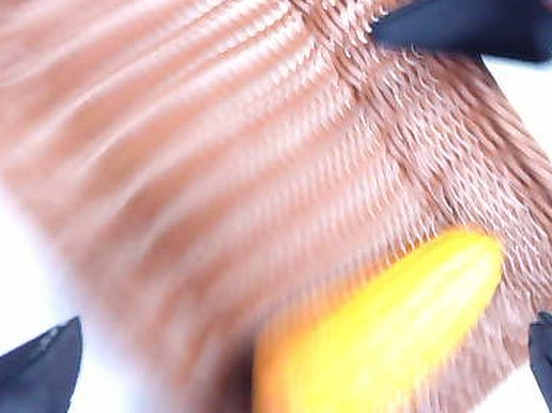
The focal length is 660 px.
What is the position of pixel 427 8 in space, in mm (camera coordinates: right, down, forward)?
(63, -83, 273)

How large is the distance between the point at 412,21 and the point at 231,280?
0.144 metres

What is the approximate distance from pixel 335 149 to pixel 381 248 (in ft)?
0.183

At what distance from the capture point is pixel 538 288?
330 millimetres

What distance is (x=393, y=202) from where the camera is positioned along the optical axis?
13.33 inches

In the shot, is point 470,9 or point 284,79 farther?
point 284,79

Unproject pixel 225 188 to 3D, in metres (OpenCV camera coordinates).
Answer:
(-0.024, -0.009, 0.322)

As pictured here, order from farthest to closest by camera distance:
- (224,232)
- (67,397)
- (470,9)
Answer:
1. (224,232)
2. (470,9)
3. (67,397)

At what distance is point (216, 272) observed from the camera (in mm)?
316

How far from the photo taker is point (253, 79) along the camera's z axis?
331mm

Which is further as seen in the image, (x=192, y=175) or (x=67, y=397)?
(x=192, y=175)

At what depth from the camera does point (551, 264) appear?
12.77 inches

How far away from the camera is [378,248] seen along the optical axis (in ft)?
1.089

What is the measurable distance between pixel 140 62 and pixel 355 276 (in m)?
0.147

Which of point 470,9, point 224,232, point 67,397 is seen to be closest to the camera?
point 67,397

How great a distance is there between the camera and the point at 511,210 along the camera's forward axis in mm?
327

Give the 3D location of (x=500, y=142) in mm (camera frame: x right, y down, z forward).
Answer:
(109, -31, 318)

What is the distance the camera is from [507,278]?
0.335 meters

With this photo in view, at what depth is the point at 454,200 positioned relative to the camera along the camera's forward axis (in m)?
0.338

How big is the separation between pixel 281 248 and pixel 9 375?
9.02 inches

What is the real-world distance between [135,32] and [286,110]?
0.267 feet

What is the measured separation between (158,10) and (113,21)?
2.3 cm
